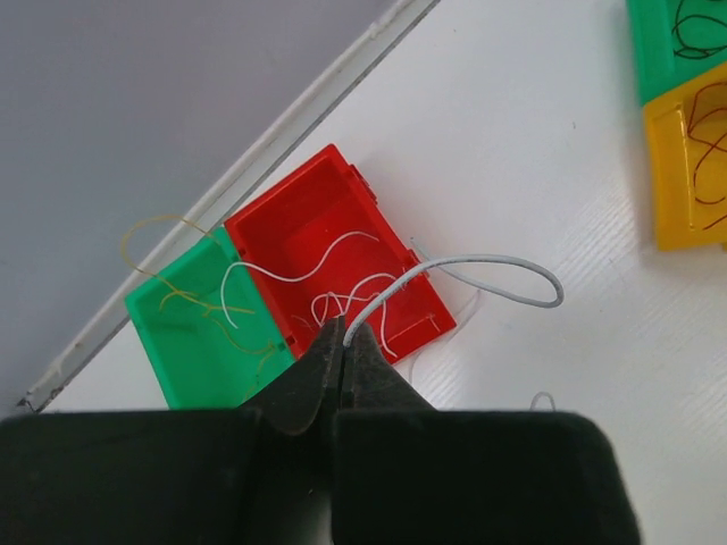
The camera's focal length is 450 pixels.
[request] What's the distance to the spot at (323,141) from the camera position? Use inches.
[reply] 18.3 in
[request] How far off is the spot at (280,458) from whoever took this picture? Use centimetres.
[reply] 4.6 cm
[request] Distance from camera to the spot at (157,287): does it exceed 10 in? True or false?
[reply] true
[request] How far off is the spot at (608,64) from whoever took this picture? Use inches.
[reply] 15.6 in
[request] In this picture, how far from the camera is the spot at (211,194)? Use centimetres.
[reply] 50.2 cm
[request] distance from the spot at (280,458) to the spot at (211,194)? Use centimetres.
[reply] 49.9 cm
